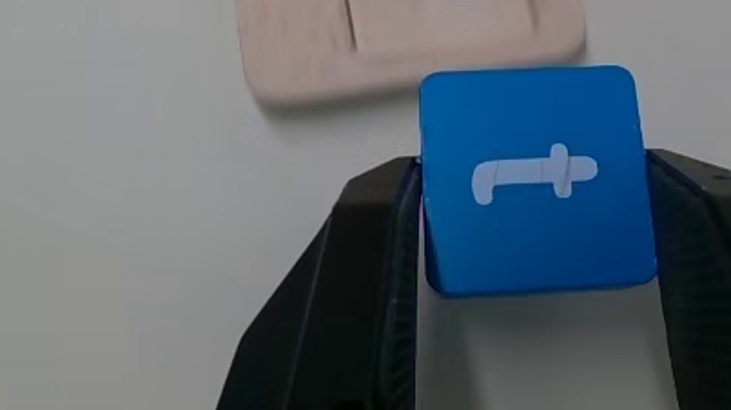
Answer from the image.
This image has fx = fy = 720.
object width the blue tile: 3 cm
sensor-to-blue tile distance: 10 cm
